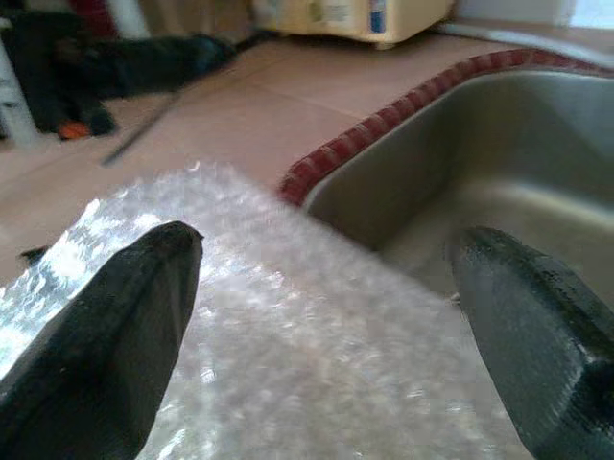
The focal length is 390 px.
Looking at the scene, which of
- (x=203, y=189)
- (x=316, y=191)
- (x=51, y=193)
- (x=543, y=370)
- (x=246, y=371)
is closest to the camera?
(x=543, y=370)

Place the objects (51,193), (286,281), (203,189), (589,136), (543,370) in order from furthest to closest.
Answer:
(589,136), (51,193), (203,189), (286,281), (543,370)

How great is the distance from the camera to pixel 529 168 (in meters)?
0.409

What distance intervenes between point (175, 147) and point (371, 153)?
0.561 ft

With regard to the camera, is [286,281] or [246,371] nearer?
[246,371]

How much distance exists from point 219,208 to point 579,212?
1.236 ft

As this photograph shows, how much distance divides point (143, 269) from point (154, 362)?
1.7 cm

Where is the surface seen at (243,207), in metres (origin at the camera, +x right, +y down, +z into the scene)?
(-0.031, -0.008, 0.198)

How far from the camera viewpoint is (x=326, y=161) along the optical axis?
289mm

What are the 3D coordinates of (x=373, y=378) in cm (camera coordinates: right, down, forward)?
(2.3, 5.0, 12.6)

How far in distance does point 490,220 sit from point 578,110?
130 millimetres

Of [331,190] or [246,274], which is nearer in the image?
[246,274]

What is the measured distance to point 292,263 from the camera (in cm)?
16.6

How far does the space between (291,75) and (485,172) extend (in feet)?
0.788

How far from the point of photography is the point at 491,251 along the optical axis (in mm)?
83

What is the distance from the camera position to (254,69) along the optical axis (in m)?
0.456

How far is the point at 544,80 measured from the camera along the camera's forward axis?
36.1 cm

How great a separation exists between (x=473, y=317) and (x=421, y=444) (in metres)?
0.046

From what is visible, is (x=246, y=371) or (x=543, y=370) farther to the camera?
(x=246, y=371)

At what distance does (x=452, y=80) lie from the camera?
1.200 ft

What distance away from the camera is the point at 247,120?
359 millimetres

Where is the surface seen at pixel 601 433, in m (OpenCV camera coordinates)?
(0.042, 0.030, 0.055)

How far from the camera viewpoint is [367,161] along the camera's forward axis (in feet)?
1.025
